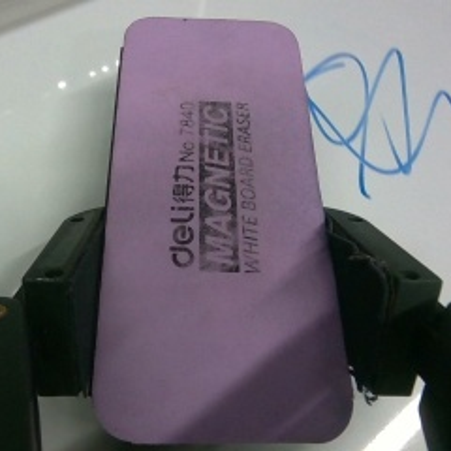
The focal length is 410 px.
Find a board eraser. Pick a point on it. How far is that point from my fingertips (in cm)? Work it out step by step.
Where the fingertips would meet: at (210, 249), depth ≈ 11.2 cm
Board eraser: at (220, 361), depth ≈ 7.4 cm
Forward = object depth - fingertip depth = 7.4 - 11.2 = -3.8 cm
Right of the fingertips ≈ -0.2 cm
Down from the fingertips ≈ 1.8 cm
Total distance = √(forward² + right² + down²) = √((-3.8)² + (-0.2)² + 1.8²) = 4.2 cm
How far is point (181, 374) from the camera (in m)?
0.073
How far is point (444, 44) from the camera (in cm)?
17.3
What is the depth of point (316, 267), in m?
0.083
